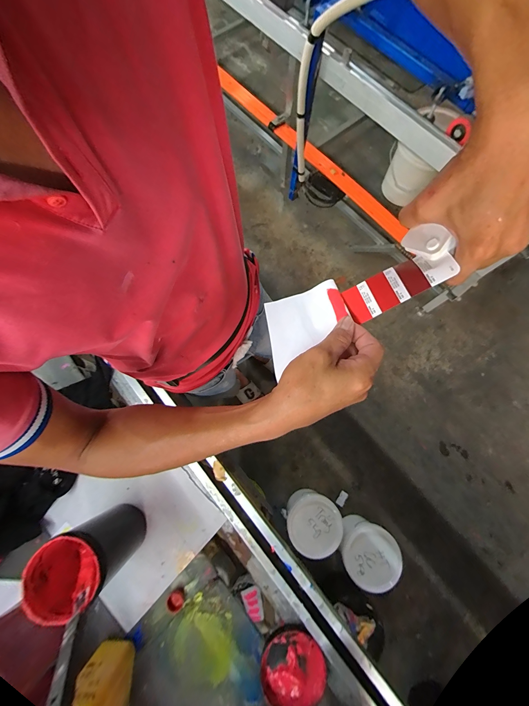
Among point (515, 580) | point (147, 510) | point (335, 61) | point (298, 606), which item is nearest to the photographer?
point (298, 606)

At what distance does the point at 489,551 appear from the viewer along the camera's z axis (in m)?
1.140

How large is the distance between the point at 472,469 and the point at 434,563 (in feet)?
1.414

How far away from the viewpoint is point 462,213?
0.229 m

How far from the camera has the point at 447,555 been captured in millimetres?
1130

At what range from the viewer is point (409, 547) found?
1.144 metres

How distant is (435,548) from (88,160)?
1.580 metres

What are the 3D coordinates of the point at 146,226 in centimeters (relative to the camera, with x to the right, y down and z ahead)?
(-10.4, -11.1, 24.1)

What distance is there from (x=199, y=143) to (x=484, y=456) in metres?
1.600

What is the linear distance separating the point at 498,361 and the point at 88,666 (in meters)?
1.790

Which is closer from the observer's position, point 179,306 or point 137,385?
point 179,306

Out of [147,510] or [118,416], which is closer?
[118,416]

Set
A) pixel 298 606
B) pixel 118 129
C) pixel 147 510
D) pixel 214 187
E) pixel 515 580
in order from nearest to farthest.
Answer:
pixel 118 129
pixel 214 187
pixel 298 606
pixel 147 510
pixel 515 580

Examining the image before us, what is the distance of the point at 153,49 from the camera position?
192mm

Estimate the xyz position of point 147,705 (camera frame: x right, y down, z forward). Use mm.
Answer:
(-185, 560, 434)

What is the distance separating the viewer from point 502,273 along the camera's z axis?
5.332 ft

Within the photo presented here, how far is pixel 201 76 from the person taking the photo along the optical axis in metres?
0.232

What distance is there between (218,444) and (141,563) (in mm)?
399

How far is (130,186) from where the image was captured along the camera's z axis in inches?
8.29

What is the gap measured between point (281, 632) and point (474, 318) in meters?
1.622

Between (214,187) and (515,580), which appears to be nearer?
(214,187)

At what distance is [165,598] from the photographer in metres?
0.480

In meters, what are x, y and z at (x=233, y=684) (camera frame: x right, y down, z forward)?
(-0.052, 0.548, 0.452)
